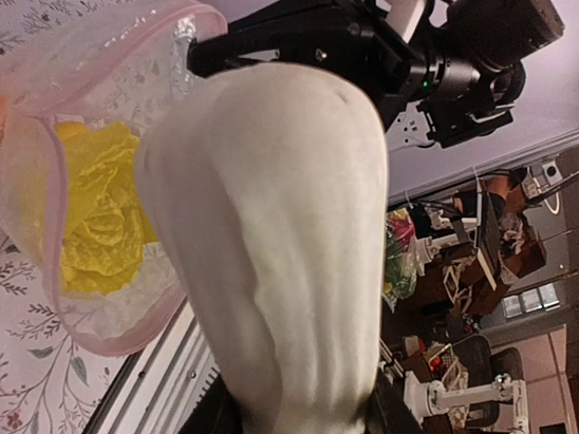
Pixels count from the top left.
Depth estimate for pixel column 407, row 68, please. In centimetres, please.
approximately 15.5 cm
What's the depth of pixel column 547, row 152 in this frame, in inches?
approximately 27.3 in
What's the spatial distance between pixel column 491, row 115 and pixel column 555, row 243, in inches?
approximately 192.4 in
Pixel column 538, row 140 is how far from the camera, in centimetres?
approximately 69.1 cm
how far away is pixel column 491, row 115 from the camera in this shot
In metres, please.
approximately 0.264 m
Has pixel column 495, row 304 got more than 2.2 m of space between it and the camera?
yes
